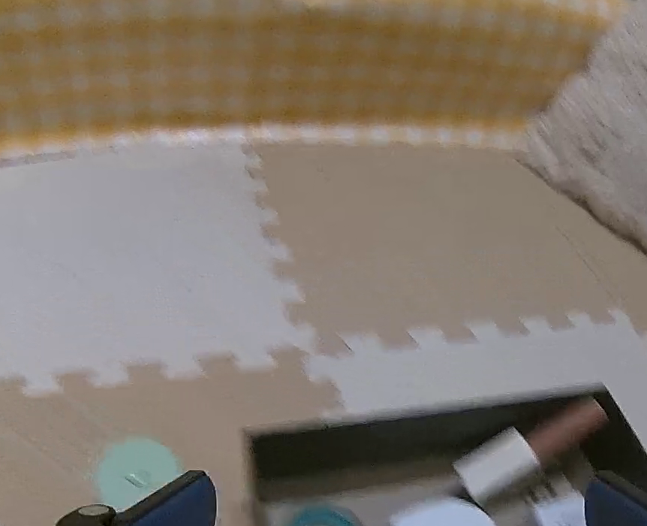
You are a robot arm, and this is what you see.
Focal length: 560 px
Input: How much distance separates the camera from the spot at (79, 269)? I need it in cm. A rough figure will do. Answer in a sentence.
Output: Its depth is about 40 cm.
Input: How much distance separates the camera from the spot at (543, 88)? I need it in cm. A rough figure will do. Tell me briefly.
Output: 60 cm.
Input: Can you tell if the spot at (13, 115) is more than 100 cm away from the camera? Yes or no?
Output: No.
Input: State how much farther from the camera the spot at (323, 202) is than the spot at (548, 457). I need it in cm. A rough figure will do. Tell me briefly.
Output: Estimated 24 cm.
Input: depth of the spot at (127, 346)
I need it in cm. A rough figure will do. Tell me briefly.
Output: About 35 cm from the camera.
Input: What's the depth of the spot at (645, 477) in this frame? I need it in cm. A rough figure will do. Tell me briefly.
Output: 24 cm, roughly.
